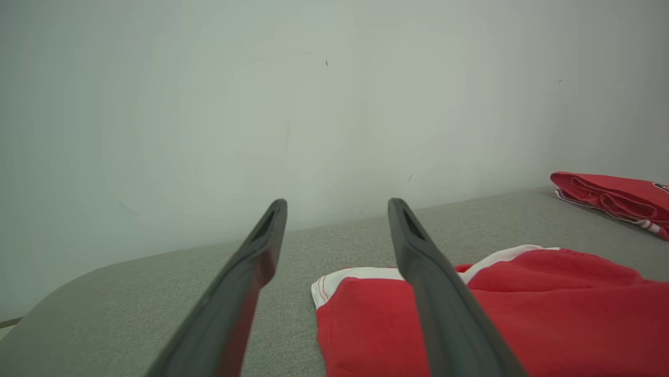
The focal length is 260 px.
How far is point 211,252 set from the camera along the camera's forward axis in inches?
13.61

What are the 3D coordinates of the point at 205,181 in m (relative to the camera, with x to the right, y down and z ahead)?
(-0.231, 0.003, 0.466)

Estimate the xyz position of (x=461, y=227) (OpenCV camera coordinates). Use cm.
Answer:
(18.3, 6.7, 35.7)

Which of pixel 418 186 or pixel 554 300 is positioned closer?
pixel 554 300

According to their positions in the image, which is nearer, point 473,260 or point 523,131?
point 473,260

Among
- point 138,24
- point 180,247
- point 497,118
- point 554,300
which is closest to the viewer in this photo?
point 554,300

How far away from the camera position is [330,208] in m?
0.544

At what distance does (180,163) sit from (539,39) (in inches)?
30.05

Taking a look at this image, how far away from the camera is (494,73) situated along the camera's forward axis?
0.524 meters

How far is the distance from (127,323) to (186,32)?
397 millimetres

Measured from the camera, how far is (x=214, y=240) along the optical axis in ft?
1.659

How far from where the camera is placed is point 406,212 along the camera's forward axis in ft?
0.314

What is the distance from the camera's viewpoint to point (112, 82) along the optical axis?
15.08 inches

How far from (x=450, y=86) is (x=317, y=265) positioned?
1.454 ft

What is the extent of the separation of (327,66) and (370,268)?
348mm

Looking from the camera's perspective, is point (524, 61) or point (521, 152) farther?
point (521, 152)

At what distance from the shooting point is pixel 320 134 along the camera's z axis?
48.5 cm

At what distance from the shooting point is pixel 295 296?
0.829 feet

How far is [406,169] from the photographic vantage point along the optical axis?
556mm

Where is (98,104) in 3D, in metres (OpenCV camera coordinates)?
(-0.368, -0.119, 0.389)

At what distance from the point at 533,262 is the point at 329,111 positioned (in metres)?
0.374

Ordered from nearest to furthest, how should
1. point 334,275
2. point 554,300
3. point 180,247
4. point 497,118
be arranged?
1. point 554,300
2. point 334,275
3. point 180,247
4. point 497,118

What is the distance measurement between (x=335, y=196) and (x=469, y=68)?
37.8 cm
